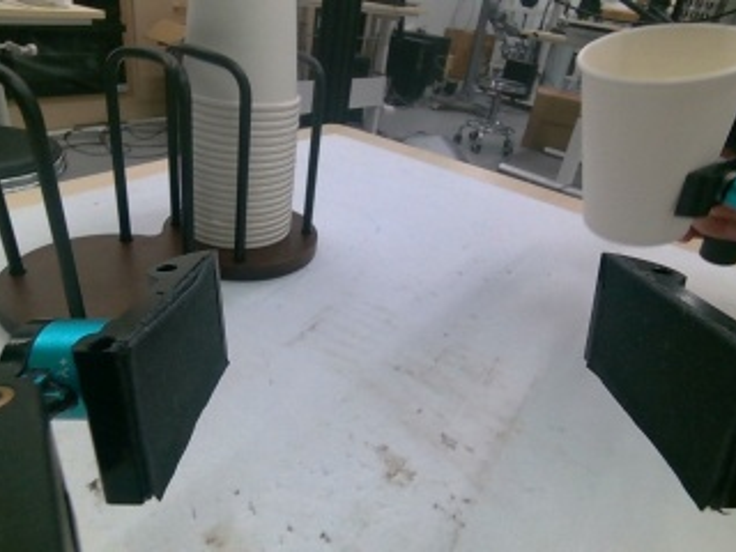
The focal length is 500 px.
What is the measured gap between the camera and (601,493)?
0.714 ft

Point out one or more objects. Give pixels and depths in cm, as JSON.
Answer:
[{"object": "held cup", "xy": [661, 125], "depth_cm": 21.6}]

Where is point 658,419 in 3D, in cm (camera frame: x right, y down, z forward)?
(4.8, 2.4, 8.3)

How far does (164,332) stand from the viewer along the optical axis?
0.075 metres

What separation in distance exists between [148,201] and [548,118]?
3.390 metres

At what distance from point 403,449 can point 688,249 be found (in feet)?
1.385

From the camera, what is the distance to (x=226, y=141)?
0.292m

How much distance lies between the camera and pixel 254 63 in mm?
280

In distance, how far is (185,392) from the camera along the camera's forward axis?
0.266 ft

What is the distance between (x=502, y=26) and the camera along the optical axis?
3.816 m

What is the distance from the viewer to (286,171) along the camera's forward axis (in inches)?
12.88

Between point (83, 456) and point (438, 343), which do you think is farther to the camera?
point (438, 343)

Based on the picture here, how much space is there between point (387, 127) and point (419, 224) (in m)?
2.882

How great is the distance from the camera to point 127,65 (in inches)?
102.44

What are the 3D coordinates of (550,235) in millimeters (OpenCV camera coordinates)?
(171, -38, 468)

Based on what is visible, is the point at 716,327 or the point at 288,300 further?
the point at 288,300

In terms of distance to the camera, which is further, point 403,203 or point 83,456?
point 403,203

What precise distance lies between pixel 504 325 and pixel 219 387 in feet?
0.591
